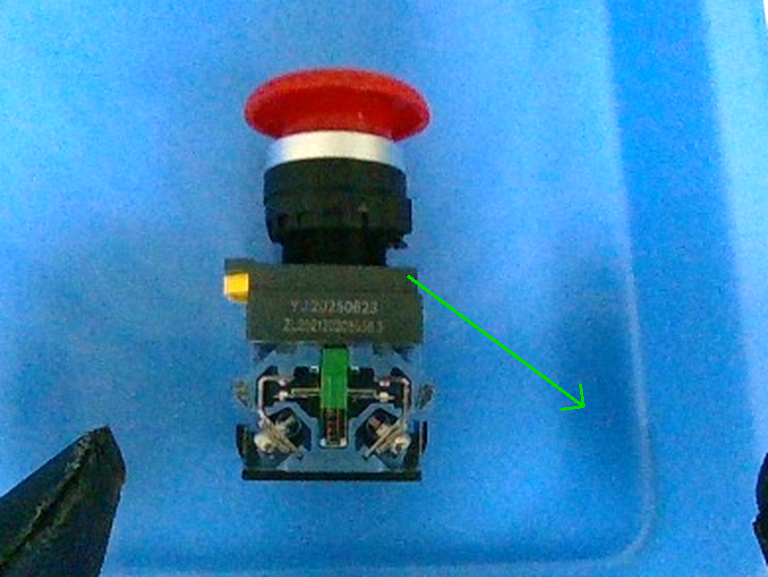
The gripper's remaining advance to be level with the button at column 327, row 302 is 4.3 cm.
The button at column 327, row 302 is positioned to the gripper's left.
